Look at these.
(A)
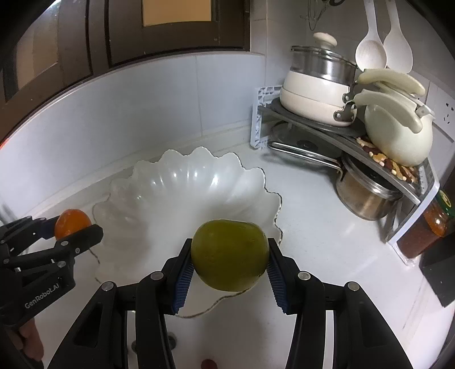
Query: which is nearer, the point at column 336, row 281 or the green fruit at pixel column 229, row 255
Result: green fruit at pixel column 229, row 255
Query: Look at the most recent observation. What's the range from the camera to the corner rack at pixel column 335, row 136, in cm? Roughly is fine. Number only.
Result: 25
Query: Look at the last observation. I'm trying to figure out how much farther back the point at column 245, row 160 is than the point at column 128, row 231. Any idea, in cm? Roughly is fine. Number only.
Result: 16
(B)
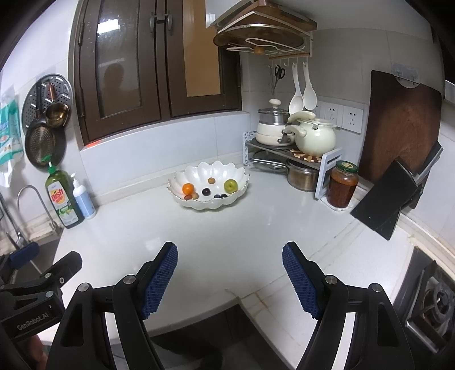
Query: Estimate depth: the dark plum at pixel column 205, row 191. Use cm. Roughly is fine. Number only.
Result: 60
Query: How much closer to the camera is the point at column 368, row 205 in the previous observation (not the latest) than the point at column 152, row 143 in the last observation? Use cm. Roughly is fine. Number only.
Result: 37
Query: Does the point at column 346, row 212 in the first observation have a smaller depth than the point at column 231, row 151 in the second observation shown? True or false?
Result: true
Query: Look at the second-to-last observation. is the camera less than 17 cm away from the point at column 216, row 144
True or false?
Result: false
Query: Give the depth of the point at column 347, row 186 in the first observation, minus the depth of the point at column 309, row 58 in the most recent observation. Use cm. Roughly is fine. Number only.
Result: -16
